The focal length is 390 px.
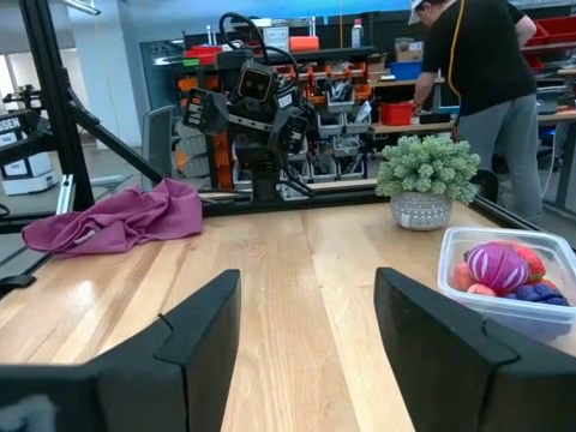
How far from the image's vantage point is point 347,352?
1.184 ft

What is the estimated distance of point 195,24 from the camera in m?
4.119

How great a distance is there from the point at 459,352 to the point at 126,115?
492.4 centimetres

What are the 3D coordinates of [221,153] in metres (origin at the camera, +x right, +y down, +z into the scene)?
(-0.462, -0.432, 2.652)

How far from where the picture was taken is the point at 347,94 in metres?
2.203

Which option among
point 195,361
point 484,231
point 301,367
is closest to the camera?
point 195,361

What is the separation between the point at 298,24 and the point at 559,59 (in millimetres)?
2330

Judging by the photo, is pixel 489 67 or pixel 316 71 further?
pixel 316 71

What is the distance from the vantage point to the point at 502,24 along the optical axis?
1711 millimetres

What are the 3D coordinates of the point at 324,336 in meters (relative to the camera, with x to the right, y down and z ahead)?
(0.035, 0.119, 0.384)

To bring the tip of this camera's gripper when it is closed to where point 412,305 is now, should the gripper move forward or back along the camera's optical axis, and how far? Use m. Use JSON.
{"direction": "back", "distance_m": 0.027}

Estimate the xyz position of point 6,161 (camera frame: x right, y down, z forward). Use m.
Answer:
(-0.552, -0.107, 0.729)

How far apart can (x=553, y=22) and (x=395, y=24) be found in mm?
1369

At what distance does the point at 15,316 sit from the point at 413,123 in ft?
7.520

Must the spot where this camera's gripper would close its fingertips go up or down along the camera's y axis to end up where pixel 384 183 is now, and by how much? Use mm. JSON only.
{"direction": "up", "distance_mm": 71}

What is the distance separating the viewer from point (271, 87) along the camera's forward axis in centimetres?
58.4

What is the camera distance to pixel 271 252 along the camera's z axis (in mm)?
581

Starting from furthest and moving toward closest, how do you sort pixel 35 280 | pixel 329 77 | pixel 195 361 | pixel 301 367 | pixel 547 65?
1. pixel 547 65
2. pixel 329 77
3. pixel 35 280
4. pixel 301 367
5. pixel 195 361

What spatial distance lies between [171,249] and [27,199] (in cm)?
394.8

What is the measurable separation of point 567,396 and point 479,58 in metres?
2.030

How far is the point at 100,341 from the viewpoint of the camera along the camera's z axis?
1.294 feet

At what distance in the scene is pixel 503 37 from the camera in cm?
172.2

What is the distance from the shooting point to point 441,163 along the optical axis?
575 millimetres

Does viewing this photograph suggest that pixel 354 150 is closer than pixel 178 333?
No

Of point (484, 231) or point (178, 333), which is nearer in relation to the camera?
point (178, 333)

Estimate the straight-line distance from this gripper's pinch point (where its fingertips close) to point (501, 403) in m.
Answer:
0.059

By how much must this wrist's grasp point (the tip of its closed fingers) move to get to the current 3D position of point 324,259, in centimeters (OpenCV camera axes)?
(4.5, 4.2, 43.8)
